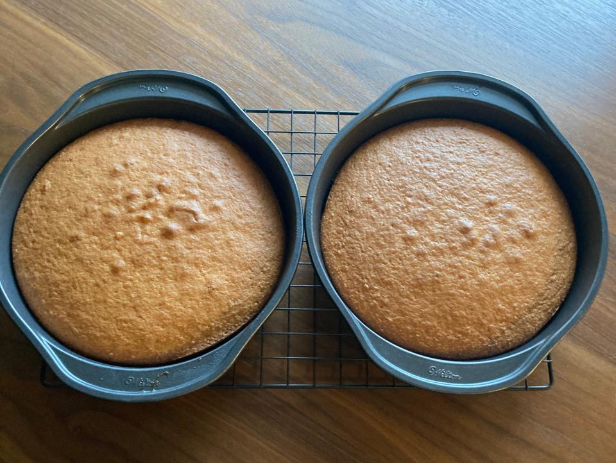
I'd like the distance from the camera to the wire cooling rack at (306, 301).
27.6 in, roughly.
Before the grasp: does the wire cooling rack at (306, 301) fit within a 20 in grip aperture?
Yes
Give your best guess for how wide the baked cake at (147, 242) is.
About 8.6 in across.
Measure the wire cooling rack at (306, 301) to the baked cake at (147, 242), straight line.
That's roughly 6.1 in.
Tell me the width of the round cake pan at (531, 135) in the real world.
Probably around 9.5 in.
